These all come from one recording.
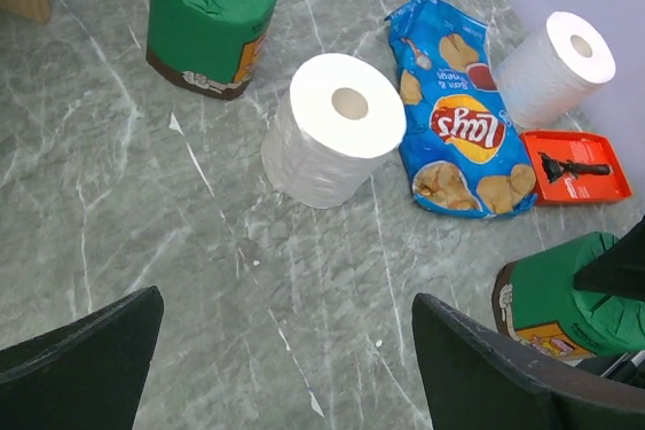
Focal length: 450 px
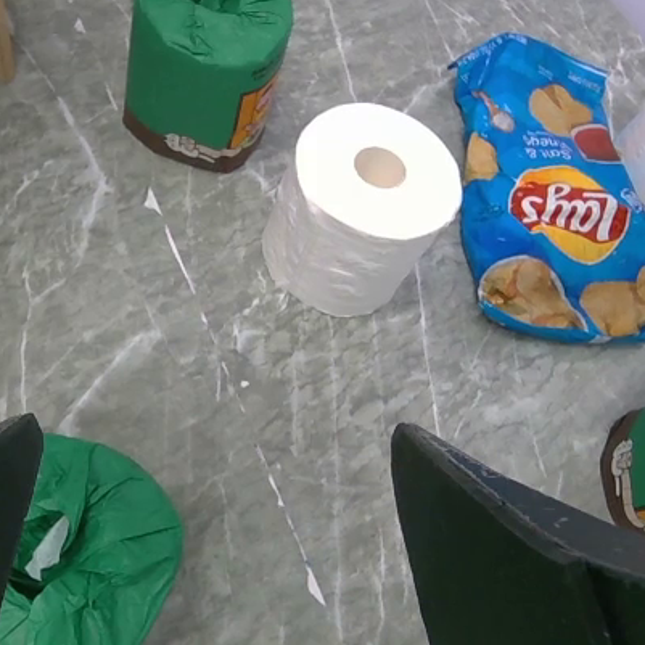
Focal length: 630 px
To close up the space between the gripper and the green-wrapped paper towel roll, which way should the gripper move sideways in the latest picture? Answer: left
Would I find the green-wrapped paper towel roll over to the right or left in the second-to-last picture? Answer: left
